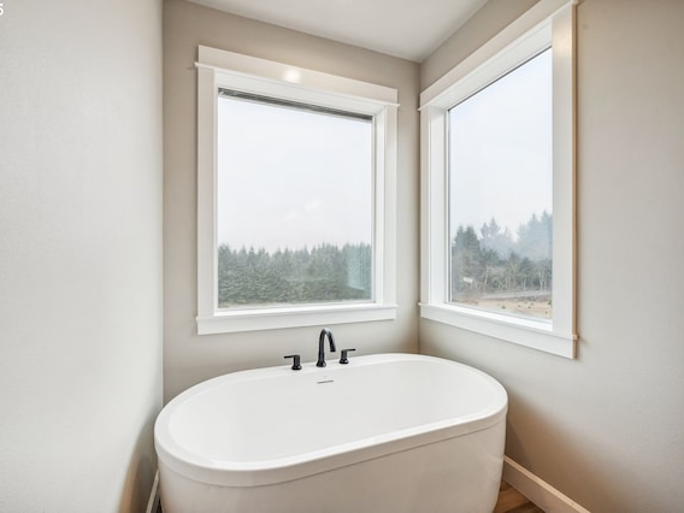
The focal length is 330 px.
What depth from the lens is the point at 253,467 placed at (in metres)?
1.06

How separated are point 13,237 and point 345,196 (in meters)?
2.01

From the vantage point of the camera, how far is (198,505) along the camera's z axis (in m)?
1.08

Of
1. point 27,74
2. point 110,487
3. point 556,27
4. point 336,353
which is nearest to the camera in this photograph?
point 27,74

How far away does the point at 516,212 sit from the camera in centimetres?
195

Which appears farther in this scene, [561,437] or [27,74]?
[561,437]

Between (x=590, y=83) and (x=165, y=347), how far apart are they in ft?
8.04

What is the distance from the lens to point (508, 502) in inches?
68.0

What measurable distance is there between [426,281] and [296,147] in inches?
52.1

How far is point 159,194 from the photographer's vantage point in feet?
5.76

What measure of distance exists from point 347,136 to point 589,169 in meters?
1.51

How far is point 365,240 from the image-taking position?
2502 mm

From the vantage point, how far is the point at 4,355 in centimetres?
53

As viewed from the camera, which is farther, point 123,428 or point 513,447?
point 513,447

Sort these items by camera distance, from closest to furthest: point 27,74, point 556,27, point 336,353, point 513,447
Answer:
point 27,74 < point 556,27 < point 513,447 < point 336,353

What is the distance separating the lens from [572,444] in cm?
154

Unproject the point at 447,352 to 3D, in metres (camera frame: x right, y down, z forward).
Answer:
(0.71, 0.65, 2.28)

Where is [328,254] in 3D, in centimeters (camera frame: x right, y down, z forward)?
(-10, -1, 238)

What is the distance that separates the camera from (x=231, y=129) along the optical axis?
2.12 metres

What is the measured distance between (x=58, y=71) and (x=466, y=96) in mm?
2232

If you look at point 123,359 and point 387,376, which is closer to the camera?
point 123,359

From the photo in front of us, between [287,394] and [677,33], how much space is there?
7.35 ft

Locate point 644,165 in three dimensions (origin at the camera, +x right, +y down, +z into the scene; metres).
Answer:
(1.14, -0.34, 1.29)
